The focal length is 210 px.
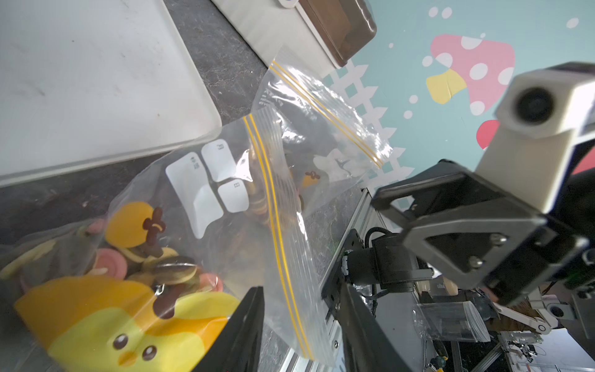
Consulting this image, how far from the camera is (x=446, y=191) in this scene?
0.561 feet

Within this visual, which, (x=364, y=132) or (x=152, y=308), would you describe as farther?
(x=364, y=132)

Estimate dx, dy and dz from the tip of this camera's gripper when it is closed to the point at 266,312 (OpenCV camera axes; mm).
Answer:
(-28, 53, 79)

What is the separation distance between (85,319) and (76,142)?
14.0cm

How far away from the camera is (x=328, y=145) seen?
0.853 ft

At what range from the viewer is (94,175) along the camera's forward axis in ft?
0.598

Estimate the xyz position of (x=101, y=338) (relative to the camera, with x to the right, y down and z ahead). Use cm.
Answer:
(-11.5, 8.6, 12.1)

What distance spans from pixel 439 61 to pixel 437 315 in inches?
26.03

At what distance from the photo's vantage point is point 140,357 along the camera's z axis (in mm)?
130

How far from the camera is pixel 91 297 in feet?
0.396

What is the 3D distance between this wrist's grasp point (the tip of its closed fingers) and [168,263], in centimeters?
10.7

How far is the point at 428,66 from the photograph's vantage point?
1.668 feet

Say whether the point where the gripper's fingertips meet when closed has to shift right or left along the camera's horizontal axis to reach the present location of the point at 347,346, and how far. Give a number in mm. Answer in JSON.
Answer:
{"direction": "right", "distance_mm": 19}

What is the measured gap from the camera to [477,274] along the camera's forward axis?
148 mm

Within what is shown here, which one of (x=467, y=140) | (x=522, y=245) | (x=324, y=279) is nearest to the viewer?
(x=522, y=245)

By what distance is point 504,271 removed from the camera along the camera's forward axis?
0.487 feet

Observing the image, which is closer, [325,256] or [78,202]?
[78,202]

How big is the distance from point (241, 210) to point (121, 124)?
0.161m

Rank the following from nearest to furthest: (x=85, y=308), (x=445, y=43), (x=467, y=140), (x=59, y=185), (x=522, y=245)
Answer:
(x=85, y=308) < (x=522, y=245) < (x=59, y=185) < (x=445, y=43) < (x=467, y=140)

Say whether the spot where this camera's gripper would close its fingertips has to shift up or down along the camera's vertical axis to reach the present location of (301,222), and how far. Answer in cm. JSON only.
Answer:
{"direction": "up", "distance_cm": 2.0}

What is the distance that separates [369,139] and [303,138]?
8.2 centimetres

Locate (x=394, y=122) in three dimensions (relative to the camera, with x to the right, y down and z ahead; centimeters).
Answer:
(26.4, -15.1, 58.4)

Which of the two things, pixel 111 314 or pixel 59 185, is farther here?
pixel 59 185

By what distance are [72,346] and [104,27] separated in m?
0.279

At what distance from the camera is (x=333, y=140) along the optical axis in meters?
0.255

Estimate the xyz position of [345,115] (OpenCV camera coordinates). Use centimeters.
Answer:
(5.2, -7.1, 24.0)

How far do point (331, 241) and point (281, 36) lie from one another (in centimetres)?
39.2
